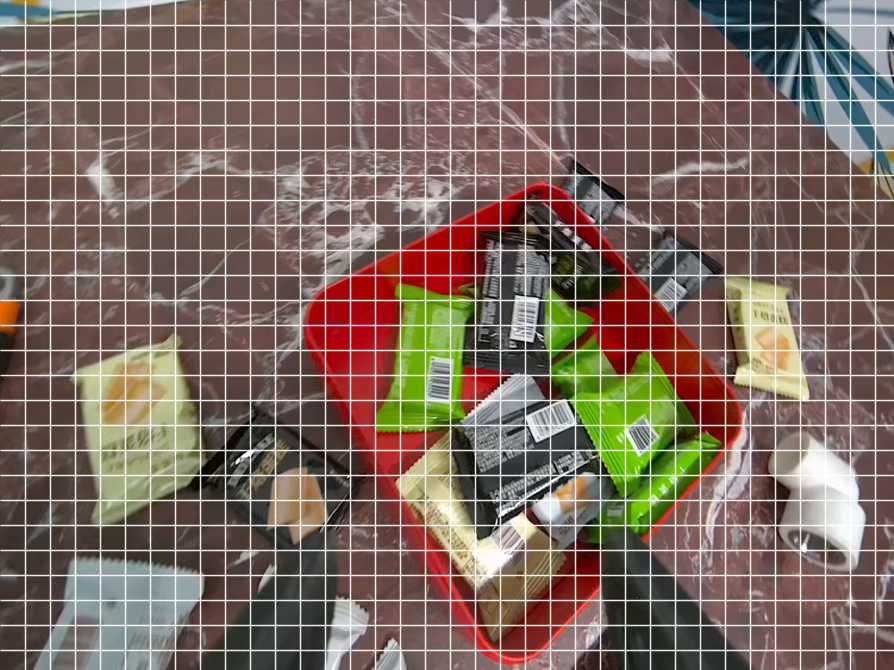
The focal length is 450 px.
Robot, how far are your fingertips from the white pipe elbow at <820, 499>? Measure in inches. Around 11.1 inches, I'd say.
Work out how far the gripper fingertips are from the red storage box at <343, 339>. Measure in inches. Close to 8.1 inches.
